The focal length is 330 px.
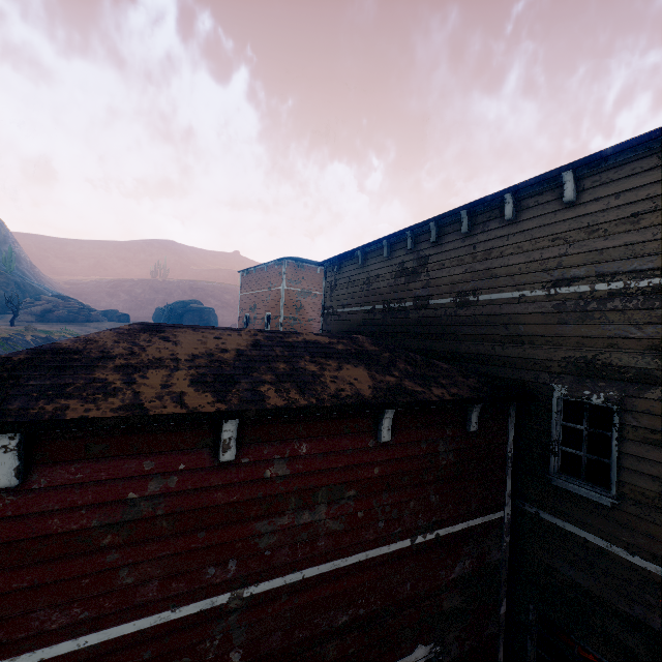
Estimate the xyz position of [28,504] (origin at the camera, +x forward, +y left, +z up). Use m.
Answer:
(2.87, 2.62, -1.50)

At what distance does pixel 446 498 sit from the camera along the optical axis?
5.22 m

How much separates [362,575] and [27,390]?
4.49 m

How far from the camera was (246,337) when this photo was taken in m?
5.35

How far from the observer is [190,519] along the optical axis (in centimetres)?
349

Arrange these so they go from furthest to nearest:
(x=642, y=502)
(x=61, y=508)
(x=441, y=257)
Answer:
1. (x=441, y=257)
2. (x=642, y=502)
3. (x=61, y=508)

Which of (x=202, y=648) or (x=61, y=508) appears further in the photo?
(x=202, y=648)

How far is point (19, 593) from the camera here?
9.37 ft

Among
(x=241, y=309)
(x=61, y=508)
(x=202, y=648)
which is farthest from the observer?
(x=241, y=309)

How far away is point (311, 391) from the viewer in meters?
4.16

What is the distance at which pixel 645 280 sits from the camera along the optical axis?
191 inches

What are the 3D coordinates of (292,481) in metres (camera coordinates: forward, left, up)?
(4.01, 0.47, -1.82)

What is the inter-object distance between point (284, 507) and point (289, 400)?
1.31m

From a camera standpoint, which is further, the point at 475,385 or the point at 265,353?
the point at 475,385

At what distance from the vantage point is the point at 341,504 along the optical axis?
4.34 metres

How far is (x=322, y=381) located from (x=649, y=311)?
4842 mm

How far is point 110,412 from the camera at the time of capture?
9.76ft

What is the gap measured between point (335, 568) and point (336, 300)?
988 centimetres

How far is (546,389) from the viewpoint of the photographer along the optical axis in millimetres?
5980

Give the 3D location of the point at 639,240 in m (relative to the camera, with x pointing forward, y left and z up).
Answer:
(4.94, -4.61, 1.35)

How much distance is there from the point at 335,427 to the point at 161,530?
2144 mm

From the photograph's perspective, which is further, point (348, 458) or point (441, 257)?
point (441, 257)

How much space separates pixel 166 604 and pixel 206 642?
0.69 m
